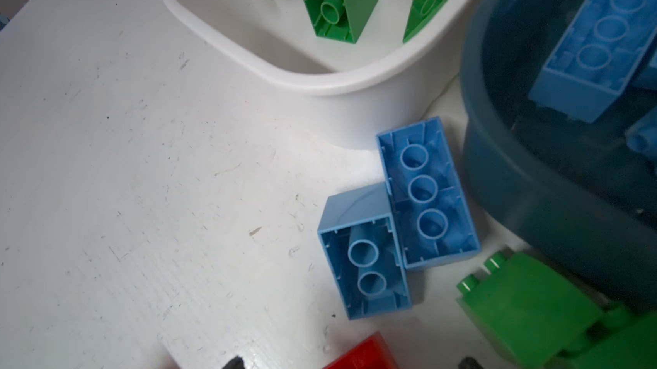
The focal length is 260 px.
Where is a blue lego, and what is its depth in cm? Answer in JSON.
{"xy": [594, 59], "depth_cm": 11.8}
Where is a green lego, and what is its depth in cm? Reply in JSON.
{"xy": [339, 12], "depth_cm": 16.1}
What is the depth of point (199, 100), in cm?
19.8
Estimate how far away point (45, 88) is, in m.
0.248
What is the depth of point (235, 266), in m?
0.155
